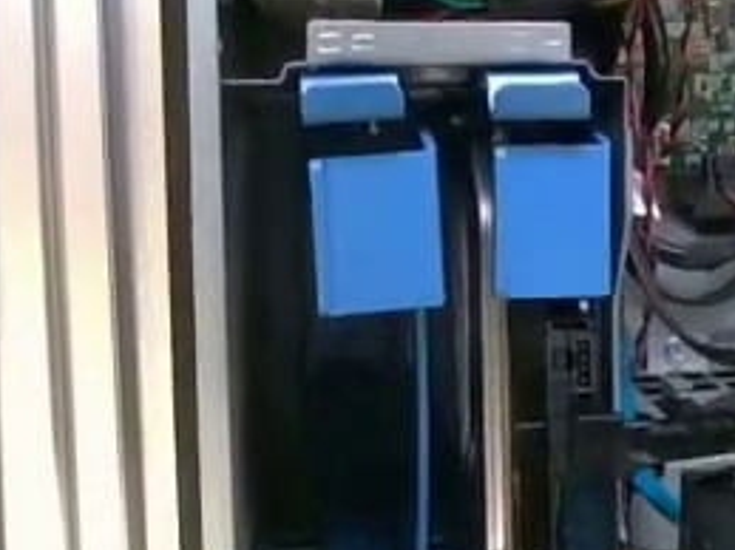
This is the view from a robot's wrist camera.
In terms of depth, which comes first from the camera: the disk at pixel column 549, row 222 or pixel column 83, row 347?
disk at pixel column 549, row 222
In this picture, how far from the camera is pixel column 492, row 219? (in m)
0.19
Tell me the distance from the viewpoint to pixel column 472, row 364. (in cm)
20
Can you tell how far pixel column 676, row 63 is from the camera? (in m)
0.32
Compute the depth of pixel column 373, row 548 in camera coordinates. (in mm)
248
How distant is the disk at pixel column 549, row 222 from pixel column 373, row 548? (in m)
0.09
